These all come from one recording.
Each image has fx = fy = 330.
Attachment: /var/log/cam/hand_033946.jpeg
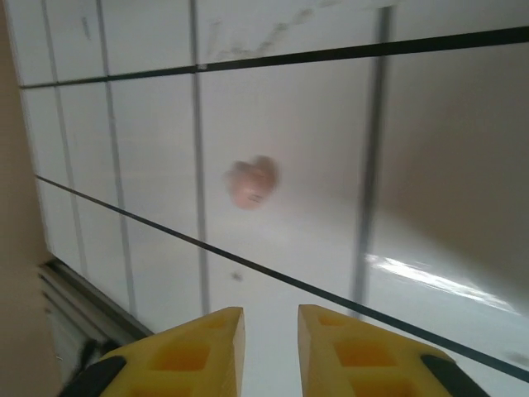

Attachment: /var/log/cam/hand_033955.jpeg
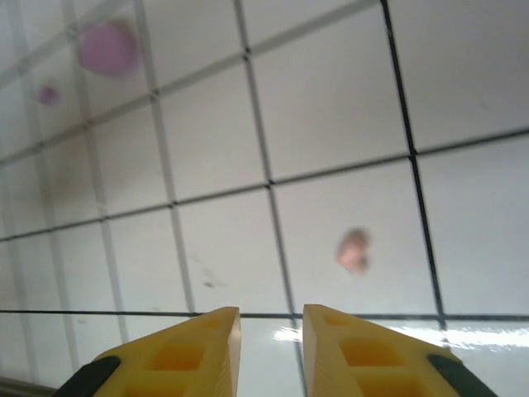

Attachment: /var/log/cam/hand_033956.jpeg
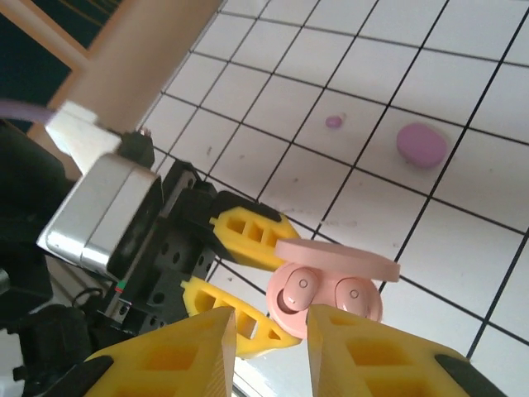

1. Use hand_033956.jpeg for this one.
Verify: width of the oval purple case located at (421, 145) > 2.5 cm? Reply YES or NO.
YES
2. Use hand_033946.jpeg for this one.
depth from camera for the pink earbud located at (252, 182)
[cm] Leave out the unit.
16.1
